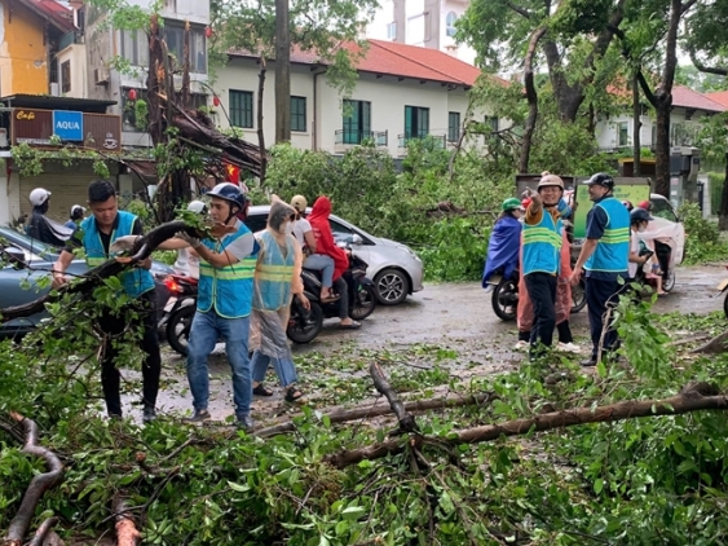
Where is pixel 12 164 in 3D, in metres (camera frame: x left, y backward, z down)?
(11.27, -26.23, -3.46)

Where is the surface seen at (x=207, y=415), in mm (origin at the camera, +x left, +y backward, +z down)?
(1175, -6187, 1073)

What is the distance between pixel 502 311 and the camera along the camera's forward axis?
11130 millimetres

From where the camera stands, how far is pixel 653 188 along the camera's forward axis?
921 inches

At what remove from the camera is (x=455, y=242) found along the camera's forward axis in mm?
16396

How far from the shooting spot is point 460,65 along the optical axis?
46217 mm

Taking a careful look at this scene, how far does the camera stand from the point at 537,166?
2486cm

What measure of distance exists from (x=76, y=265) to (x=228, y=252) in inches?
142

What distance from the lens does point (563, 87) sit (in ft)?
90.9

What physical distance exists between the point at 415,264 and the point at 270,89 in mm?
24874

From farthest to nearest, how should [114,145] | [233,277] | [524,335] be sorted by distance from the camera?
[114,145] → [524,335] → [233,277]

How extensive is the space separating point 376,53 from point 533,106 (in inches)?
906

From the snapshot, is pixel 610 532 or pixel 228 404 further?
pixel 228 404

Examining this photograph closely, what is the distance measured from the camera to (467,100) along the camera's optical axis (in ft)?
136

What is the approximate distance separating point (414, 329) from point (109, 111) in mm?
23208

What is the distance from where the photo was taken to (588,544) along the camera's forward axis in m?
3.30

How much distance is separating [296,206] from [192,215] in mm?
4971

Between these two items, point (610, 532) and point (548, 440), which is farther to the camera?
point (548, 440)

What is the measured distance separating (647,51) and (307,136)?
58.5 feet

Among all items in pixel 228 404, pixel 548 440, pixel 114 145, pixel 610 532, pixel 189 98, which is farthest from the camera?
pixel 114 145

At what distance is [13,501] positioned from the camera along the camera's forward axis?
3.65 metres

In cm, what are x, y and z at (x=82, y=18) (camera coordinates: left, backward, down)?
(1122, -3266, -1011)
